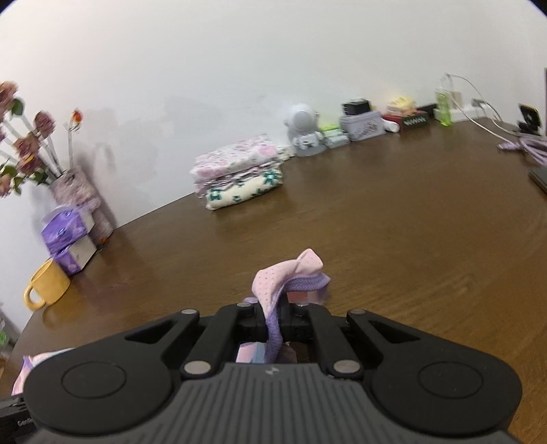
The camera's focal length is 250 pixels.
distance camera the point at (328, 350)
Approximately 2.4 inches.
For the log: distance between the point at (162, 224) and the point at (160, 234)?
Approximately 2.2 inches.
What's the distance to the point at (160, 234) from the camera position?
Approximately 20.3 inches.
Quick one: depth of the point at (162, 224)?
Approximately 22.2 inches.
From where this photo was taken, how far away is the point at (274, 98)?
Approximately 24.5 inches.
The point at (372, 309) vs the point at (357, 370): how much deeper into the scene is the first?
Approximately 6.0 inches.
